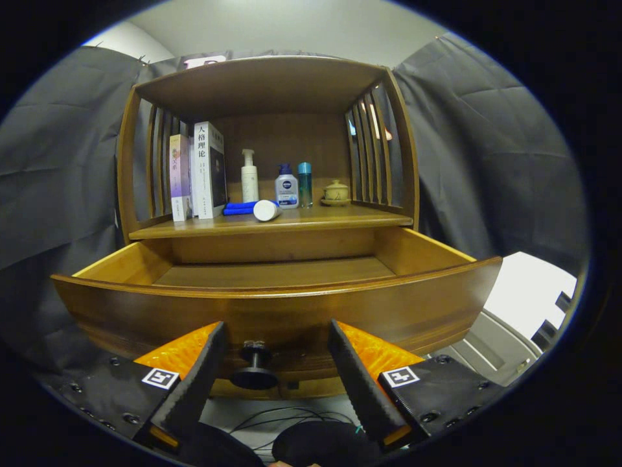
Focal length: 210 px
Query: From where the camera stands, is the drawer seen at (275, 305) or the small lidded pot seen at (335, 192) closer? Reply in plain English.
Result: Comparing how far the drawer seen at (275, 305) and the small lidded pot seen at (335, 192) are from the camera, the nearer is the drawer.
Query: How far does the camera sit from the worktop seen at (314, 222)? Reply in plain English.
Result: The estimated depth of the worktop seen at (314, 222) from the camera is 33.8 centimetres.
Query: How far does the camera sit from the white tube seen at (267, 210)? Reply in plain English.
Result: The photo places the white tube seen at (267, 210) at a depth of 34.2 centimetres.
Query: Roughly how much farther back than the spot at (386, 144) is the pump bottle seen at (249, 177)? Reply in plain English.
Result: How much farther the pump bottle seen at (249, 177) is than the spot at (386, 144) from the camera: 10.0 centimetres.
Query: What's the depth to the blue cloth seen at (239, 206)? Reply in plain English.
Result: The estimated depth of the blue cloth seen at (239, 206) from the camera is 48.5 centimetres.
